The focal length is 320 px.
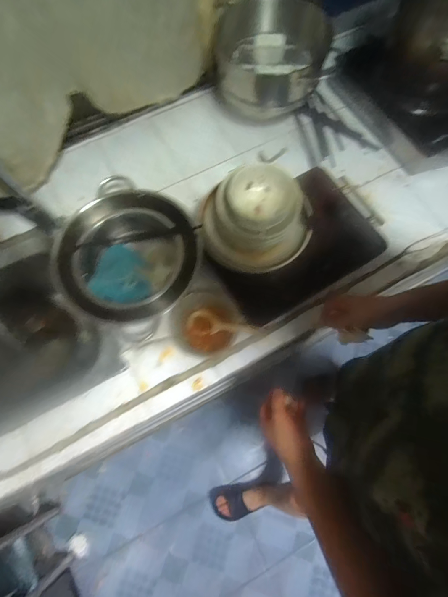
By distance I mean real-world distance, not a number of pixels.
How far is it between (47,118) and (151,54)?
266 millimetres

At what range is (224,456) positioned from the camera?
123.6 cm

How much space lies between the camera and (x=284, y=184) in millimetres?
596

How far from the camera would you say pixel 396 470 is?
0.964 ft

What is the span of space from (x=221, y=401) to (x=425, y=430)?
105.1cm

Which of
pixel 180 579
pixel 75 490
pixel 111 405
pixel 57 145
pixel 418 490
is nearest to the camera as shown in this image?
pixel 418 490

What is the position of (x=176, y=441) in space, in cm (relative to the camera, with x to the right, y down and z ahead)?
(-18.7, 56.4, 125.5)

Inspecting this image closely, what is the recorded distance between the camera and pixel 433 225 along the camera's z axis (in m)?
0.721

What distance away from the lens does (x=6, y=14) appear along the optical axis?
530 mm

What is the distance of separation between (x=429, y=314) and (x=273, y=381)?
2.980 feet

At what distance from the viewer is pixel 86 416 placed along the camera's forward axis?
2.012 ft

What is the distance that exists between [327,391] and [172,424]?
0.633 metres

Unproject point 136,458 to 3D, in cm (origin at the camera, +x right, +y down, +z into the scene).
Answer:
(-33.9, 61.9, 123.5)

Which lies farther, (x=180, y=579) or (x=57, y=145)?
(x=180, y=579)

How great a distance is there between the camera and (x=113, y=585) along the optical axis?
1.089 m

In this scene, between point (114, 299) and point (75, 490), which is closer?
point (114, 299)

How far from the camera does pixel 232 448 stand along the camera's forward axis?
123.8cm

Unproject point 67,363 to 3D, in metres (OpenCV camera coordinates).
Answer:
(-0.399, 0.166, 0.811)

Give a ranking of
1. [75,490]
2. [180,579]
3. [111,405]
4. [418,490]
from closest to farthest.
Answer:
[418,490], [111,405], [180,579], [75,490]

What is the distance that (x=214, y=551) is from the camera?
3.680ft

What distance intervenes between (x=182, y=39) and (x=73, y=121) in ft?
0.991

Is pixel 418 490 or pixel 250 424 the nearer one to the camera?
pixel 418 490

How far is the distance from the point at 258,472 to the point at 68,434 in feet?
2.661
